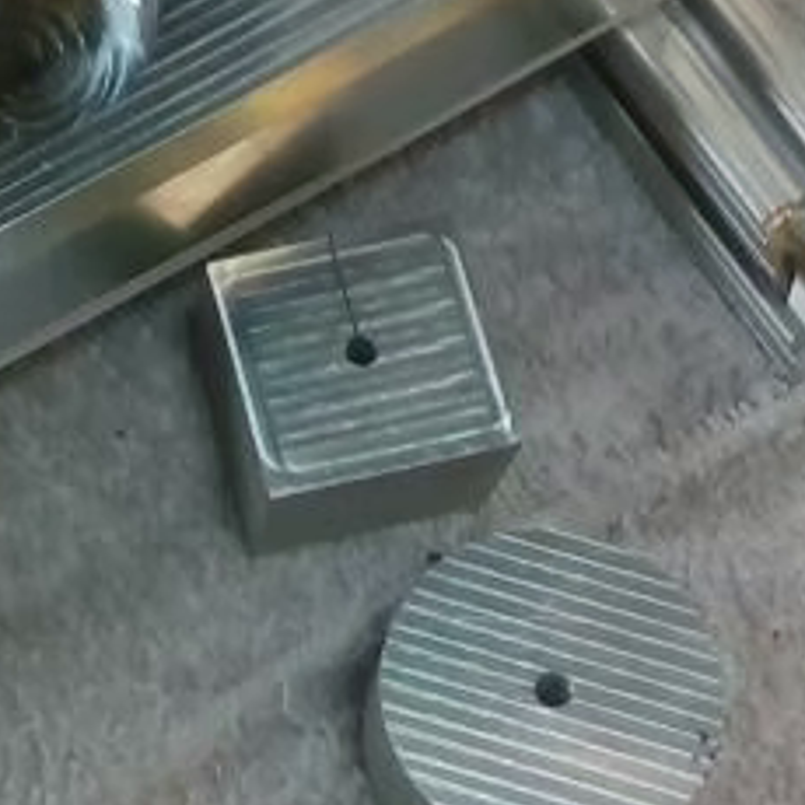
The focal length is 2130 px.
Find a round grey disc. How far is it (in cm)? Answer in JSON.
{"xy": [554, 680], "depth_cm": 30.5}
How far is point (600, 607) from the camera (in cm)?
30.8
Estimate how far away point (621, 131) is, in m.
0.36
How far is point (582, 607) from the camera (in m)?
0.31
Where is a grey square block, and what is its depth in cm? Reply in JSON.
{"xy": [351, 376], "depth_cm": 31.9}
